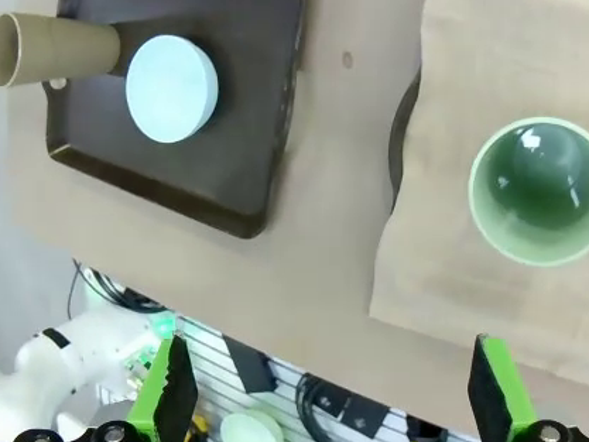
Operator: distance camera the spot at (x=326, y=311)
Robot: 55.8 cm or so.
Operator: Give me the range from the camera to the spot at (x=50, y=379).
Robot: That's 71.7 cm.
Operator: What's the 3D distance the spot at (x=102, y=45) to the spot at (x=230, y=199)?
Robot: 24.9 cm or so.
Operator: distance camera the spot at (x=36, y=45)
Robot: Around 48.1 cm.
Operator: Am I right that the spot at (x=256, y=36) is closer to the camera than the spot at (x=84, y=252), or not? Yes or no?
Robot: Yes.
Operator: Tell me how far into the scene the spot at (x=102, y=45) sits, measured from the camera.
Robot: About 57.2 cm.
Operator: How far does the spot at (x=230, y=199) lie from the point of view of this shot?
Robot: Looks like 58.0 cm.
